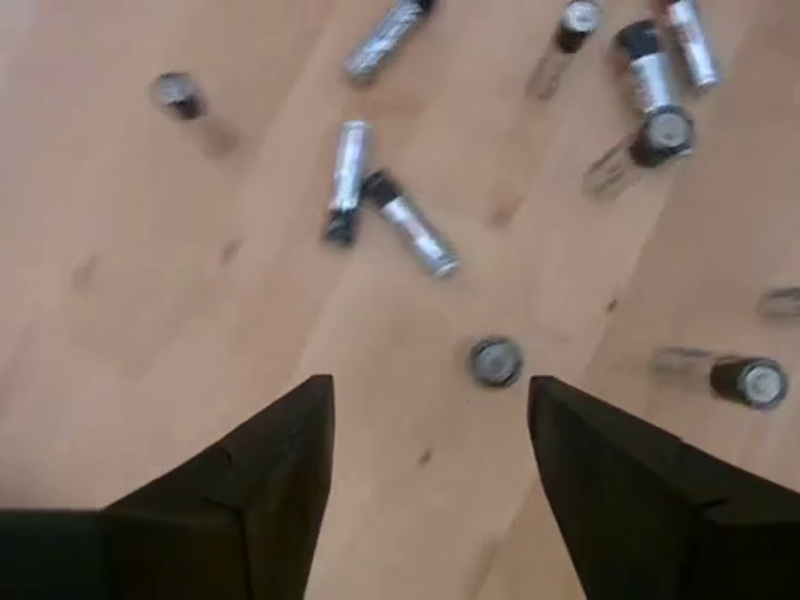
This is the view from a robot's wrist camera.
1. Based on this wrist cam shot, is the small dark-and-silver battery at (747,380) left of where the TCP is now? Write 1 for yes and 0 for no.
0
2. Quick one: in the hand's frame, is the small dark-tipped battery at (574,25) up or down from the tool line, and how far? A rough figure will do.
up by 8 centimetres
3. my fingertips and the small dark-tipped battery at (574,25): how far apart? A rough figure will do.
12 centimetres
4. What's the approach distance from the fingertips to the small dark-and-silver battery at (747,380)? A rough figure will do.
3 centimetres
